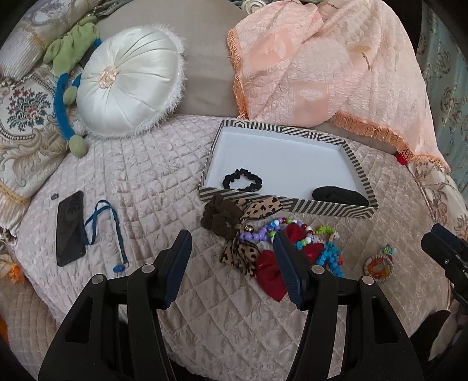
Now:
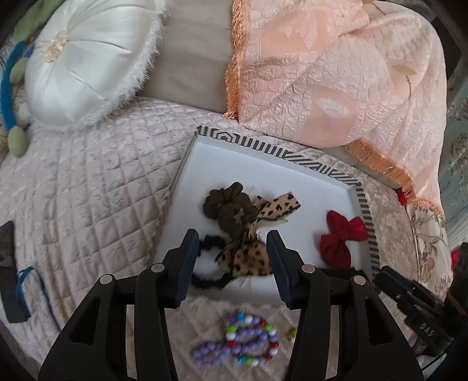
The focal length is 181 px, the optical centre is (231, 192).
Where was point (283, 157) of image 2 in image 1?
[280, 131]
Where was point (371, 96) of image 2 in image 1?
[336, 77]
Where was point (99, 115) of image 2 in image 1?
[152, 123]
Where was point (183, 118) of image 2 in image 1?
[210, 122]
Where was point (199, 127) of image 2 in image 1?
[222, 121]
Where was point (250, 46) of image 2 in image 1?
[245, 66]
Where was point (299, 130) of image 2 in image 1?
[291, 116]
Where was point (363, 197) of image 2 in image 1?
[350, 152]
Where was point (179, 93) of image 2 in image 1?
[204, 108]
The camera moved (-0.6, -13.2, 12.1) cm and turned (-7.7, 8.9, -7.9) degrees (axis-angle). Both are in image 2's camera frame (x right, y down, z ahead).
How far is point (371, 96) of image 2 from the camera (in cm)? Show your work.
Match in image 1: (336, 77)
Lens distortion: too large to triangulate
Depth by eye ≈ 24.8 cm
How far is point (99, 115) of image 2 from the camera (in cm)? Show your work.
Match in image 1: (152, 123)
Lens distortion: too large to triangulate
Depth by eye ≈ 23.7 cm
